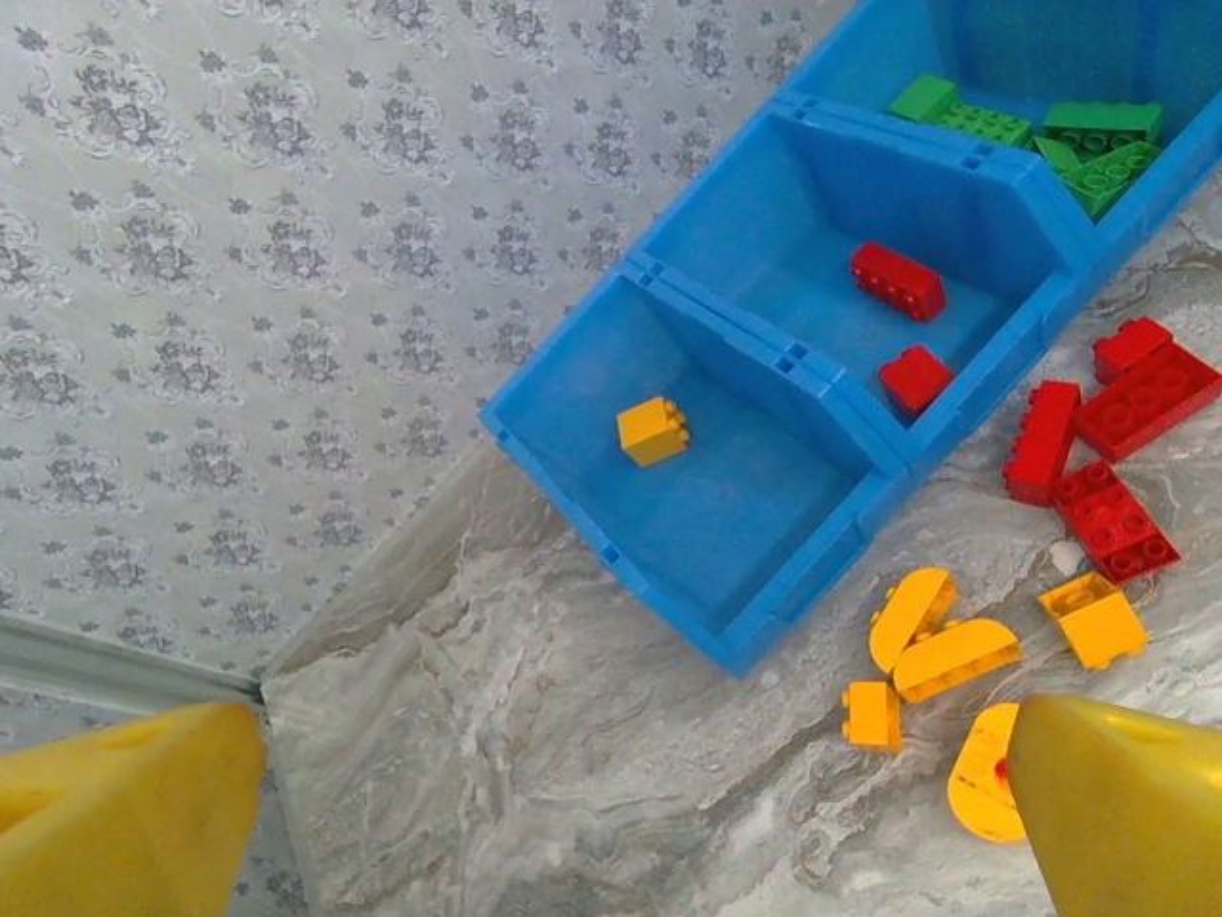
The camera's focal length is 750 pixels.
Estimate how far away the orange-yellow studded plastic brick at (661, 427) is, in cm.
55.4
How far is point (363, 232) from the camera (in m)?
0.553
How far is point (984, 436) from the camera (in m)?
0.454
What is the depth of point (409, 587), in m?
0.651
